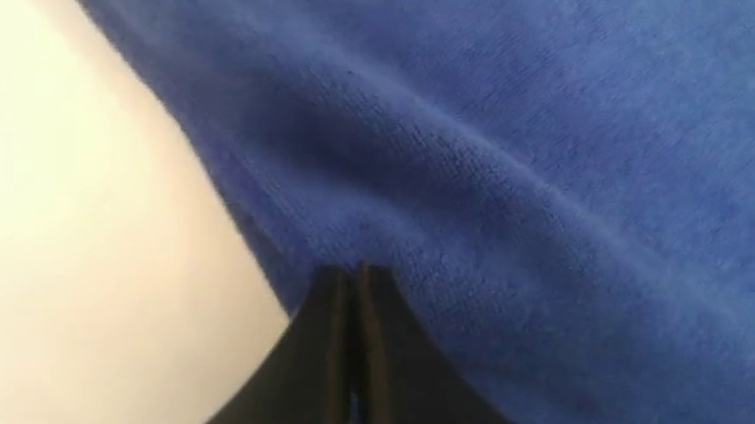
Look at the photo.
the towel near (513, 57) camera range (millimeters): 148
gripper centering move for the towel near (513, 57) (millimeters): 38 to the right, then 39 up
